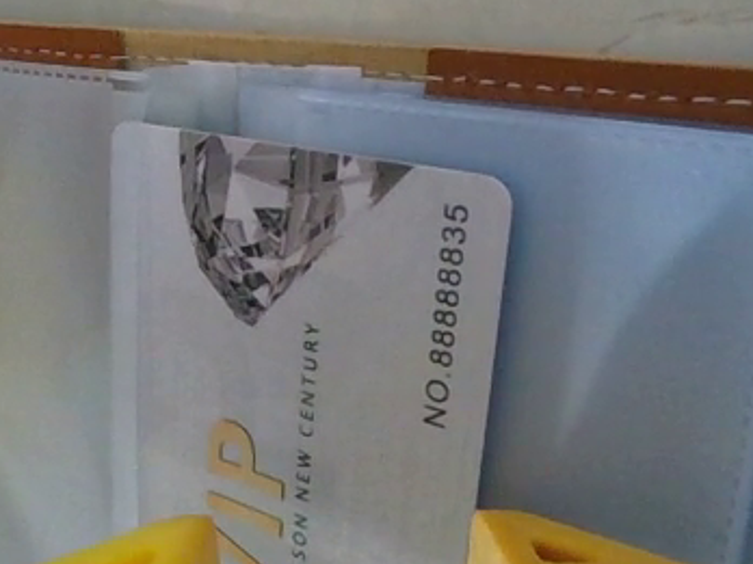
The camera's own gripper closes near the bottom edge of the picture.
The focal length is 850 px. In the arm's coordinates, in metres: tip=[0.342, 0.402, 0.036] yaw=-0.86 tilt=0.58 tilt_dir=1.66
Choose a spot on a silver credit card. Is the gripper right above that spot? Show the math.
Silver credit card: pixel (319, 370)
Spot straight below the gripper: (369, 533)
Offset right in the image ≈ -0.006 m
Offset up in the image ≈ 0.019 m
Image right, in the arm's axes = (cos(yaw), sin(yaw)) = (cos(-0.86), sin(-0.86)) = (0.652, -0.758)
Image up, in the arm's axes = (-sin(yaw), cos(yaw)) = (0.758, 0.652)
Move = offset right × image right + offset up × image up = -0.006 × (0.652, -0.758) + 0.019 × (0.758, 0.652) = (0.010, 0.017) m
Goal = tip + move = (0.342, 0.402) + (0.010, 0.017) = (0.352, 0.419) m
Length of the move = √(0.010² + 0.017²) = 0.01972 m
Lined up (within 0.02 m)? 0.01972 < 0.02, so yes
